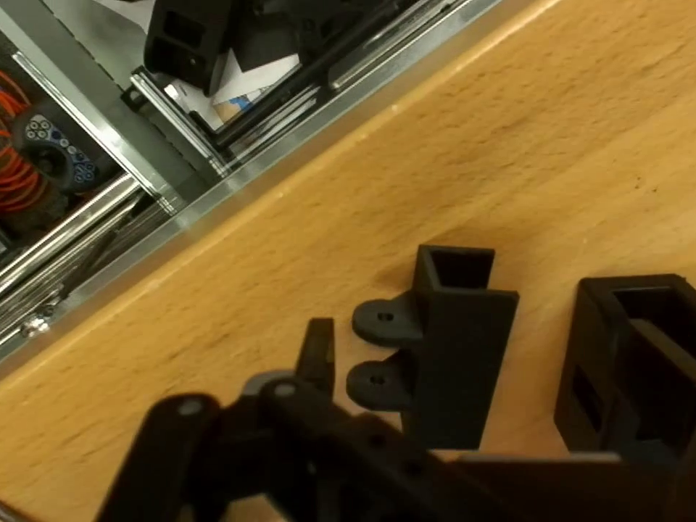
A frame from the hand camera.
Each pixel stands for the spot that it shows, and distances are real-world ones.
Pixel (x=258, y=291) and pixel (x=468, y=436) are 103 mm apart.
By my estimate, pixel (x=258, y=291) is 219 mm from the camera.
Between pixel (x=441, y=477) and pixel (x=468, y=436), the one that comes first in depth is pixel (x=441, y=477).
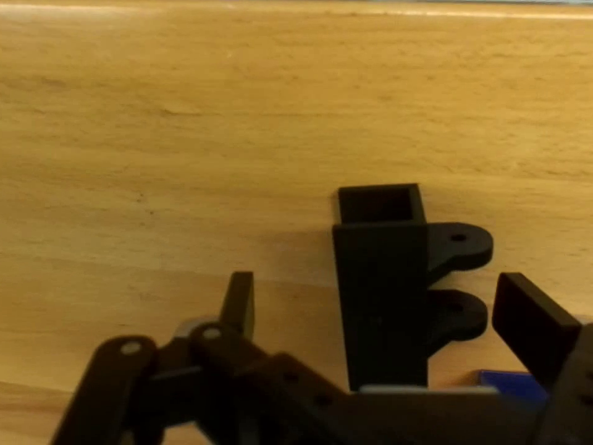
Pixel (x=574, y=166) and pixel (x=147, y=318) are 202 mm apart.
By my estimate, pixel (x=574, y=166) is 166 mm from the camera.
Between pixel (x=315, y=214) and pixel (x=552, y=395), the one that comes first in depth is pixel (x=552, y=395).
